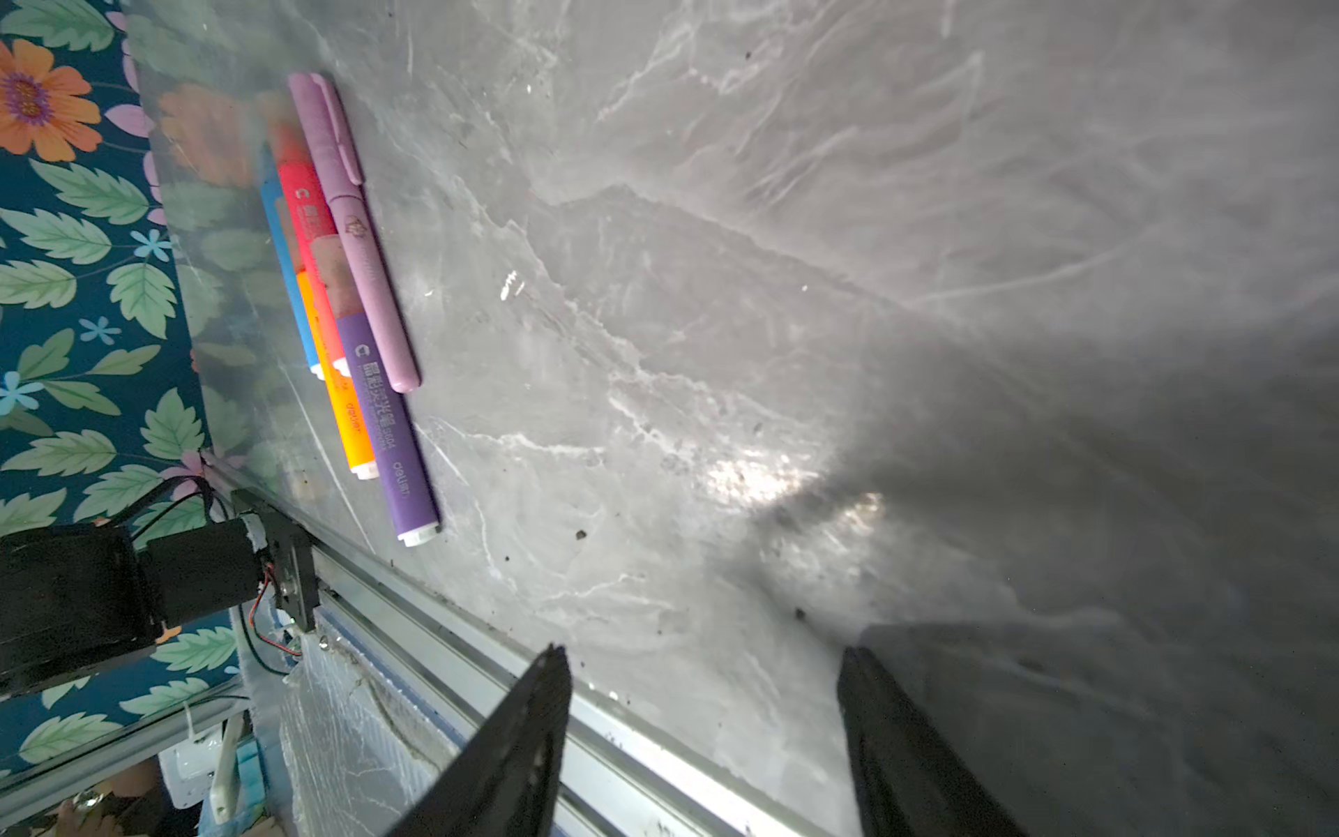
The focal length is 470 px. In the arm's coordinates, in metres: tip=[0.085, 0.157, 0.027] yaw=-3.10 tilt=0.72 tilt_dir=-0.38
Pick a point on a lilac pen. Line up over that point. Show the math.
Lilac pen: pixel (314, 91)
Going straight down, the gripper lands at: (750, 615)
Offset right in the picture ≈ -0.211 m
Offset up in the picture ≈ 0.151 m
Picture right, in the arm's axes = (cos(yaw), sin(yaw)) = (cos(-3.10), sin(-3.10)) = (-0.999, -0.042)
Picture up, in the arm's axes = (-sin(yaw), cos(yaw)) = (0.042, -0.999)
Move = offset right · picture right + offset up · picture up = -0.211 · (-0.999, -0.042) + 0.151 · (0.042, -0.999) = (0.217, -0.142) m
Target = tip + move = (0.085, 0.157) + (0.217, -0.142) = (0.302, 0.015) m
Distance to move = √(0.217² + (-0.142)²) = 0.259 m
Lined up already (within 0.02 m)? 0.259 ≥ 0.02, so no
